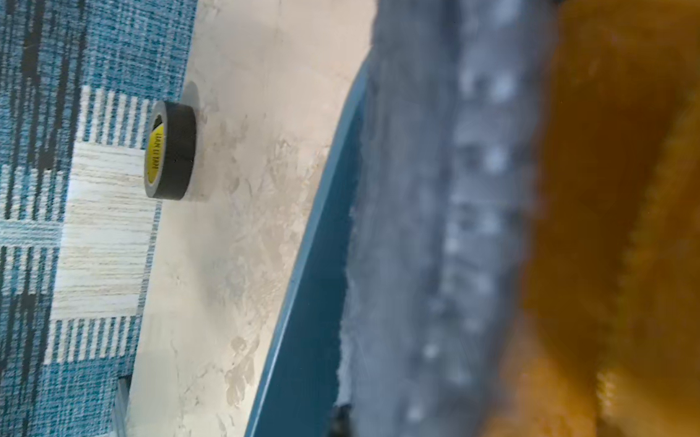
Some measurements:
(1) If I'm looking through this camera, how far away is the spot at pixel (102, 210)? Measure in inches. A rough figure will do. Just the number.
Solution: 24
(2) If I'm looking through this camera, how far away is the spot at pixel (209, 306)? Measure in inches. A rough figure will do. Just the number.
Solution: 15
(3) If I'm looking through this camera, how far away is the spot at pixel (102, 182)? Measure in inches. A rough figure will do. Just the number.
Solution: 24
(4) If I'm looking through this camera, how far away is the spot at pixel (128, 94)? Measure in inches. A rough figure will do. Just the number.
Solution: 23
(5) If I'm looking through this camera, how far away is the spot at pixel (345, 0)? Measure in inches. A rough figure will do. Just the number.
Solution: 9
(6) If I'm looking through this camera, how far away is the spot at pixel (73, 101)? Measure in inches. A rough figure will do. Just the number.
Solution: 22
